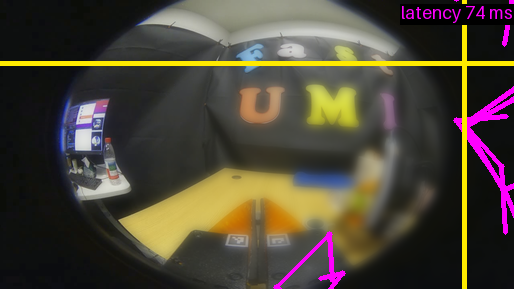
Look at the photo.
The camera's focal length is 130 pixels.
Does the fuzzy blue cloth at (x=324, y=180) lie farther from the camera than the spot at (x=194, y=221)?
Yes
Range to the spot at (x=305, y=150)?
~743 mm
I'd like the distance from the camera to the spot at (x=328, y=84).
~675 mm
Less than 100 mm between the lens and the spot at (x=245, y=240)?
Yes
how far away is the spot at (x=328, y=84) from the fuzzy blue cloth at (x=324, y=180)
~695 mm
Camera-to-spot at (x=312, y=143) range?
~730 mm
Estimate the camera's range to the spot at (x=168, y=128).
~694 mm
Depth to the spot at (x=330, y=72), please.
~660 mm
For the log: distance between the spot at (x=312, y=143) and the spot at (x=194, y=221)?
~734 mm
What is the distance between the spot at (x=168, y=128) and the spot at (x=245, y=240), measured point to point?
~883 mm
